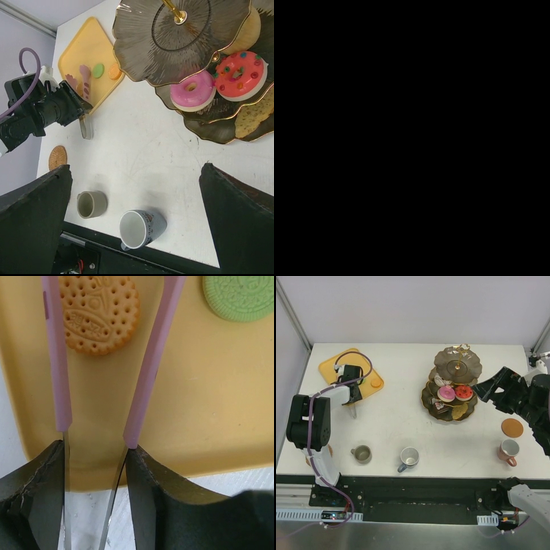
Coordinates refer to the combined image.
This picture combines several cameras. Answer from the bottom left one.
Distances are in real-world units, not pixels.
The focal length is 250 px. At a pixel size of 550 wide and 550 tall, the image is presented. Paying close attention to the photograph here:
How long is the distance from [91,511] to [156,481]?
3.78 inches

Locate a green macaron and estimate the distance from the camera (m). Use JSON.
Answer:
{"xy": [250, 296], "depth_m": 0.139}

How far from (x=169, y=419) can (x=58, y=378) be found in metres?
0.069

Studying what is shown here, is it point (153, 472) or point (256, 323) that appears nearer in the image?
point (153, 472)

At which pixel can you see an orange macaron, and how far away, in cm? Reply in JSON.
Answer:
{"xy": [99, 313], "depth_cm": 12.7}

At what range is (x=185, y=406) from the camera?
151 mm

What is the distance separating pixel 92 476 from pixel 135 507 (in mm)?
52

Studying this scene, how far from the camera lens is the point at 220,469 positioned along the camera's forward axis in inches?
6.00

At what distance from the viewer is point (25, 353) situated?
0.457 feet

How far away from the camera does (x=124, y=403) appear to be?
0.149 metres

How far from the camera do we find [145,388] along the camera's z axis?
137 mm

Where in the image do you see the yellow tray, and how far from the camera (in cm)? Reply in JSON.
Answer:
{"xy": [196, 419], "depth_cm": 15.2}

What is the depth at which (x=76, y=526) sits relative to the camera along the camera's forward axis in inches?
6.49

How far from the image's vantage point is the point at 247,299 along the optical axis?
0.456 feet

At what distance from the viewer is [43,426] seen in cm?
14.8

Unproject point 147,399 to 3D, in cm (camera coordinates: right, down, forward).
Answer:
(0.5, -0.7, 13.9)

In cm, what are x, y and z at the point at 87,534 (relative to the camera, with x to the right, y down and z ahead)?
(-3.4, 8.4, 16.6)

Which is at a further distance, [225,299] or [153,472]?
[225,299]

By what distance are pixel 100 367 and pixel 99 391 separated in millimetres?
14
